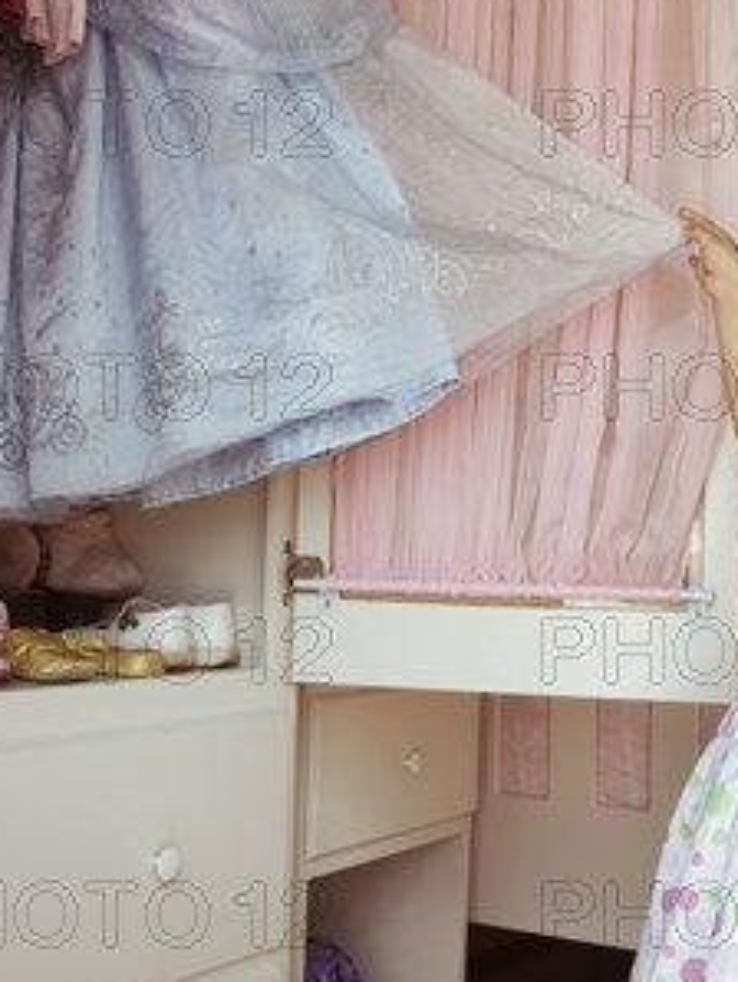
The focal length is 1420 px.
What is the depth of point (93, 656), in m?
1.393
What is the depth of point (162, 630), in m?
1.527
